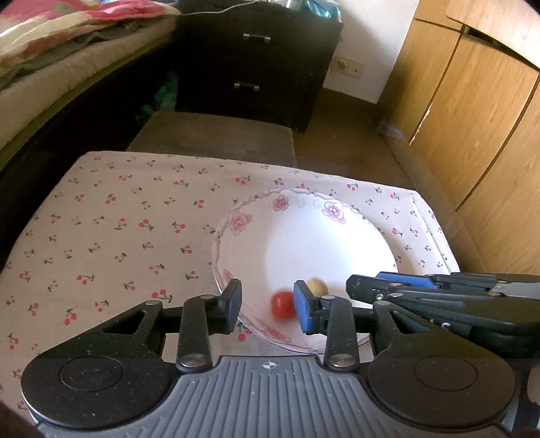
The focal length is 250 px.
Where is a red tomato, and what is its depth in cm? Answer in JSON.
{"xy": [282, 303], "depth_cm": 21.0}
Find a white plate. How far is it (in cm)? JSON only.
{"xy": [284, 236], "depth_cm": 27.4}
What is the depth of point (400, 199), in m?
0.377
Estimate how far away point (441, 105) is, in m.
0.745
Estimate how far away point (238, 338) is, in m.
0.201
